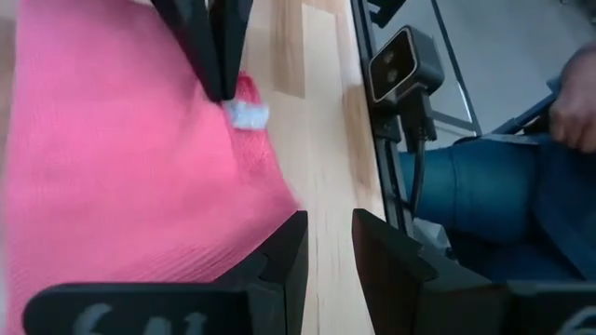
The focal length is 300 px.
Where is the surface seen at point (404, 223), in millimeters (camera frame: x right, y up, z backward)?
(71, -37, -207)

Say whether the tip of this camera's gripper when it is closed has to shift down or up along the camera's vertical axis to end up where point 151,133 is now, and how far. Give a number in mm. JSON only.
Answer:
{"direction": "up", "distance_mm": 38}

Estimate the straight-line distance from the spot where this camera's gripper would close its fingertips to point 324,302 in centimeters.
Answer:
7.1

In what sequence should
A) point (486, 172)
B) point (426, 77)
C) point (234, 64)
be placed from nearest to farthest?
1. point (234, 64)
2. point (426, 77)
3. point (486, 172)

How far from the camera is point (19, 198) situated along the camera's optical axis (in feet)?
0.391

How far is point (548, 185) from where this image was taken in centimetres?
58.9

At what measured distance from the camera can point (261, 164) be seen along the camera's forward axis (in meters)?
0.171

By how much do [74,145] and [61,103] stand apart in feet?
0.074

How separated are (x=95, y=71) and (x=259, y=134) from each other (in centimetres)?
8.9

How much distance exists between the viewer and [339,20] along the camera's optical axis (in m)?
0.281

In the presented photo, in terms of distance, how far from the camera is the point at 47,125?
135mm

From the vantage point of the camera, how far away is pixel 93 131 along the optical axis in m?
0.142

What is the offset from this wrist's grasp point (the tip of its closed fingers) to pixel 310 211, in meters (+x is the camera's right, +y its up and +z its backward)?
(-0.004, -0.005, -0.070)

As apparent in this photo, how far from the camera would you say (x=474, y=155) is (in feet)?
2.178

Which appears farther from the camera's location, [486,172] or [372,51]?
[486,172]

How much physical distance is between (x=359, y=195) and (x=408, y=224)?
41 mm

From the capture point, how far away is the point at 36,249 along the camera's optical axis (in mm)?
113

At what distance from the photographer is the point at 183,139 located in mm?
157

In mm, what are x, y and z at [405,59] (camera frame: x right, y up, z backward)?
(73, 78, -210)

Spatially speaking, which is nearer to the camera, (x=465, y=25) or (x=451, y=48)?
(x=451, y=48)

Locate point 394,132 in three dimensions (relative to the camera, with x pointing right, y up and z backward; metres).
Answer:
(0.074, 0.030, -0.238)

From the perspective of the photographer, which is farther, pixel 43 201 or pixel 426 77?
pixel 426 77

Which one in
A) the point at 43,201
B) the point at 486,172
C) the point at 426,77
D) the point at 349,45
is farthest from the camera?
the point at 486,172

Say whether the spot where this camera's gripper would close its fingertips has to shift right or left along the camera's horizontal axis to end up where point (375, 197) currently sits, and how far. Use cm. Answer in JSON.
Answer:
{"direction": "right", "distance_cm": 4.1}

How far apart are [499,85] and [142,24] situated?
2.541m

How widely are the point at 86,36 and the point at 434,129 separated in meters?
0.210

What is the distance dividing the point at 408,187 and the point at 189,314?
0.685 ft
